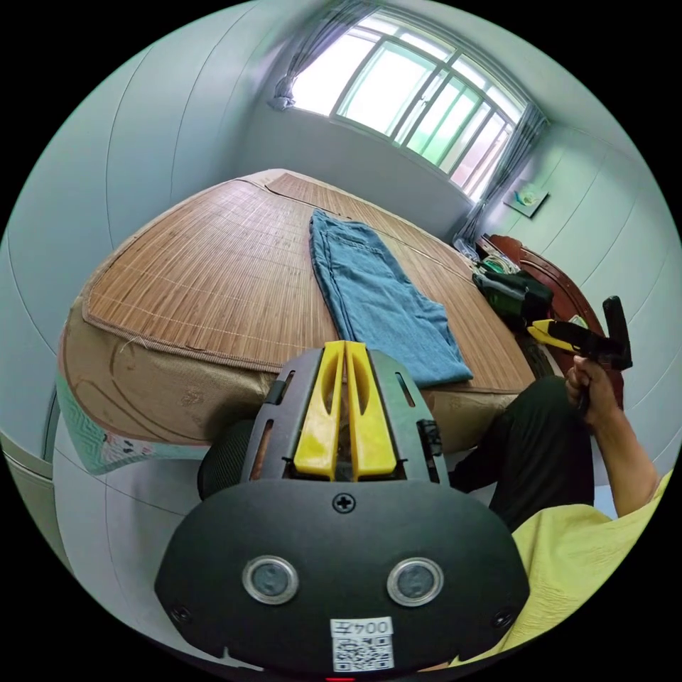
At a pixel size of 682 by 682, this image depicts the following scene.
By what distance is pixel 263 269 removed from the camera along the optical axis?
0.309 metres

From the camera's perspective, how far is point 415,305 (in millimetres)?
432

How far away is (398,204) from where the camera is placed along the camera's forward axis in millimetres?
1620

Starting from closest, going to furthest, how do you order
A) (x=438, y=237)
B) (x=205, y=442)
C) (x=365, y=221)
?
(x=205, y=442) < (x=365, y=221) < (x=438, y=237)

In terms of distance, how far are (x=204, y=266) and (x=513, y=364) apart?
36.18 inches

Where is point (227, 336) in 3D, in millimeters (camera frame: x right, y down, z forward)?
(-134, -13, 210)

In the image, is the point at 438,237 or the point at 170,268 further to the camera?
the point at 438,237

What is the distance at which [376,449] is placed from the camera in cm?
6.6

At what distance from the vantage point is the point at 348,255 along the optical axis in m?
0.437

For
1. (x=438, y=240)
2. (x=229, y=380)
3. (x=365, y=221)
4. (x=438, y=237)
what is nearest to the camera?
(x=229, y=380)

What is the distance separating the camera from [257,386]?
200 millimetres

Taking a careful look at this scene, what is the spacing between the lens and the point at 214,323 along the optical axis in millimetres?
211

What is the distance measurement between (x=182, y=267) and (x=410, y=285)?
1.618 feet

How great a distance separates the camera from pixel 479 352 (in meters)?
0.473

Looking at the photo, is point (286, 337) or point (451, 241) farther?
point (451, 241)

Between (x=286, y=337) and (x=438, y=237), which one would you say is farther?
(x=438, y=237)

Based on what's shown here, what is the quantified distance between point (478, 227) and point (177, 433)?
8.812ft

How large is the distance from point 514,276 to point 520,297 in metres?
0.185

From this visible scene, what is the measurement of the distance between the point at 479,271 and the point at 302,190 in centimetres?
131.9

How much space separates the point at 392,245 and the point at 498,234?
1.892 meters

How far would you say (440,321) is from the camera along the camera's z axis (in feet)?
1.374

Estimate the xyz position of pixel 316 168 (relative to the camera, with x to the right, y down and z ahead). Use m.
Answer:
(-0.239, -1.564, 1.336)

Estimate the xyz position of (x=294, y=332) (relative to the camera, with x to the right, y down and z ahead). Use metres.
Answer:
(-0.064, -0.020, 0.257)
